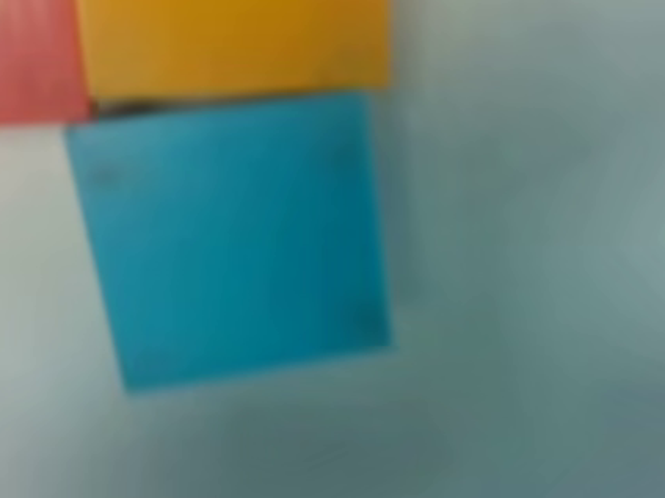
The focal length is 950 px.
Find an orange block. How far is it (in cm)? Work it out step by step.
Pixel: (182, 22)
Opposite edges: (82, 23), (388, 23)
Apparent span = 388 - 82 = 306 px
Real span ≈ 3.8 cm
Depth = focal length × real span / apparent span = 950 × 3.8 / 306 = 11.8 cm
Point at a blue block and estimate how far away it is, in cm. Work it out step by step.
Pixel: (231, 215)
Opposite edges: (96, 259), (377, 216)
Apparent span = √((377 - 96)² + (259 - 216)²) = 284 px
Real span ≈ 3.8 cm
Depth = focal length × real span / apparent span = 950 × 3.8 / 284 = 12.7 cm
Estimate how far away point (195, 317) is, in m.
0.13
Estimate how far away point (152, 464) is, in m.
0.18
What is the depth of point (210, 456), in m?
0.18
